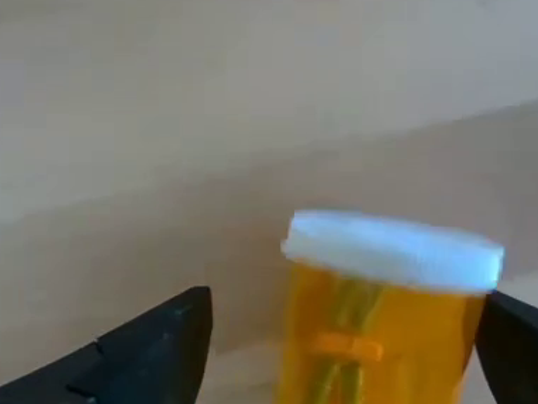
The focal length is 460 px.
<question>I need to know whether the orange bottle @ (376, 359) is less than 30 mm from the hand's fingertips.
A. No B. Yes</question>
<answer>B</answer>
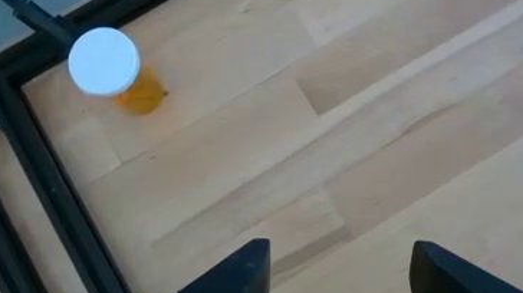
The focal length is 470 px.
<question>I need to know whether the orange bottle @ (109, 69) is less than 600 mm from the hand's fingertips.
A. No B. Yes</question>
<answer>B</answer>
